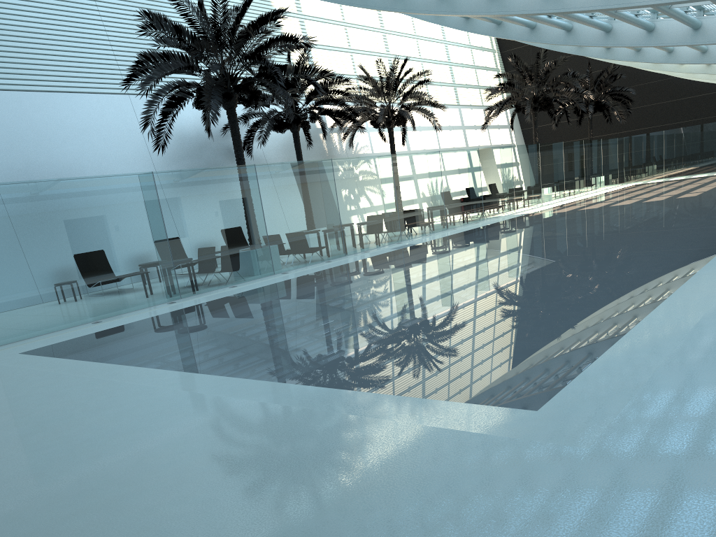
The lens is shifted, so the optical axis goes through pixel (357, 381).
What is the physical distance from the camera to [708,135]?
3342 centimetres

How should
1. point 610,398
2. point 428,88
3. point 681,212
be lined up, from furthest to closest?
point 428,88 > point 681,212 > point 610,398

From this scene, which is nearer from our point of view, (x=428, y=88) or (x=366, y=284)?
(x=366, y=284)

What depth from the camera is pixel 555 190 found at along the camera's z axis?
28.7 metres

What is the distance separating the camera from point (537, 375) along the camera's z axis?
5.11 metres

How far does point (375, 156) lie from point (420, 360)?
13630mm

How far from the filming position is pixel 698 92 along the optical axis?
34.1 metres

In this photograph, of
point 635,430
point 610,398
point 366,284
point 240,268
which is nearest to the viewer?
point 635,430

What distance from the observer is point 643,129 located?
36370mm

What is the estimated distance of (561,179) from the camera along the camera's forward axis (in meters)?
29.1

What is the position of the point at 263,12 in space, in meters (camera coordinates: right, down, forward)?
(-3.78, -14.85, 24.49)

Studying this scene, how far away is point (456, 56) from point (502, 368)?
36.0 metres

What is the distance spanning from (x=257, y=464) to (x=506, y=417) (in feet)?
5.77

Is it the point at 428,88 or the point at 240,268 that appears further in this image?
the point at 428,88

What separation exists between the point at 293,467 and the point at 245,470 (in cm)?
32

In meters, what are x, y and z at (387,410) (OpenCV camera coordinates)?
(0.23, 0.23, 4.76)

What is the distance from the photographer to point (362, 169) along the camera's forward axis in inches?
694

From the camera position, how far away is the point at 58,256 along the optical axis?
11129mm

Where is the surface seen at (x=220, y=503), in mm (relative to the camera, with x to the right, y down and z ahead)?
(-805, 714, 3571)

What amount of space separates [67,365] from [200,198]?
21.1 ft

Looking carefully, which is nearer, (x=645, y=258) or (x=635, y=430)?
(x=635, y=430)

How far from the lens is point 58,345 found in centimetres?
996

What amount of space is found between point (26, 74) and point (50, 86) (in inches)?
25.5
